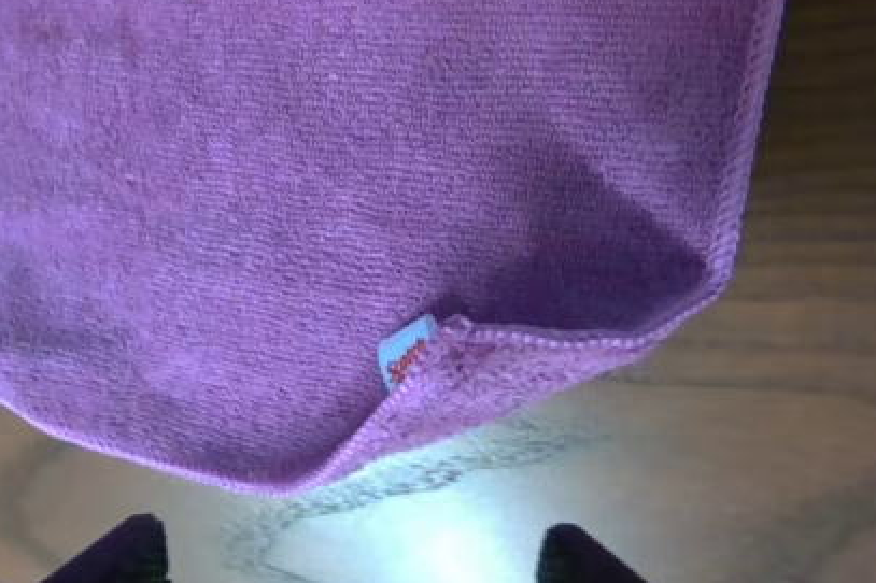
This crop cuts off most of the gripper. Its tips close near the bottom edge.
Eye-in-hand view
(1) If the gripper were to line up with the purple microfibre cloth seen at (125, 162), would it shift left or right?
Solution: left
(2) distance camera the purple microfibre cloth seen at (125, 162)
Measure in meters. Leave out the unit.
Solution: 0.189
(3) From the end effector's own viewpoint, up or down to point at the purple microfibre cloth seen at (125, 162)?
Solution: up
